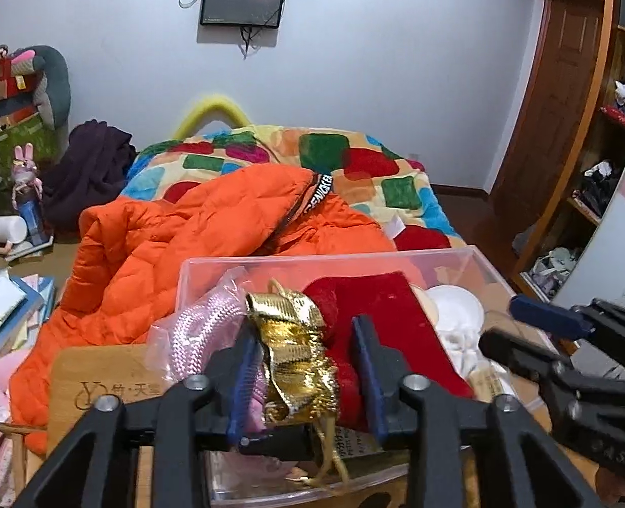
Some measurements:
(1) The spot at (84, 105) is how far from the camera?
(a) 1207 mm
(b) 2284 mm
Solution: (a) 1207 mm
(2) From the camera's point of view, which is nearer: the spot at (65, 129) or the spot at (170, 357)?
(a) the spot at (170, 357)
(b) the spot at (65, 129)
Solution: (a) the spot at (170, 357)
(3) depth of the spot at (177, 58)
(a) 1250 mm
(b) 652 mm
Solution: (a) 1250 mm
